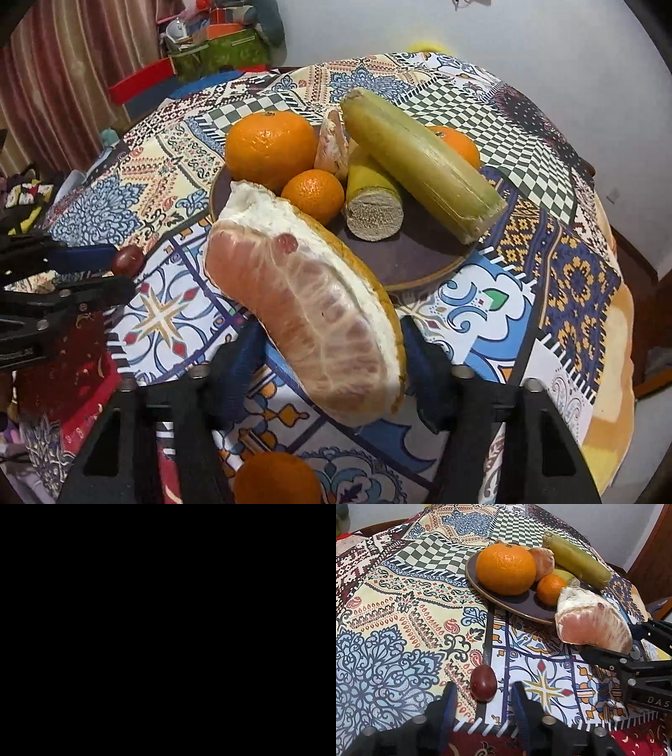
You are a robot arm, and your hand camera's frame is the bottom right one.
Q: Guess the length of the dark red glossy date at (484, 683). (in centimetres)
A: 2.9
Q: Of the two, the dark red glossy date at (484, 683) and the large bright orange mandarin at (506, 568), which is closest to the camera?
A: dark red glossy date
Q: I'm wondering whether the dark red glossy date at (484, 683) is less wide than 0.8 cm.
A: no
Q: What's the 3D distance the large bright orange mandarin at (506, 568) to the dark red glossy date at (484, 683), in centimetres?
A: 10.6
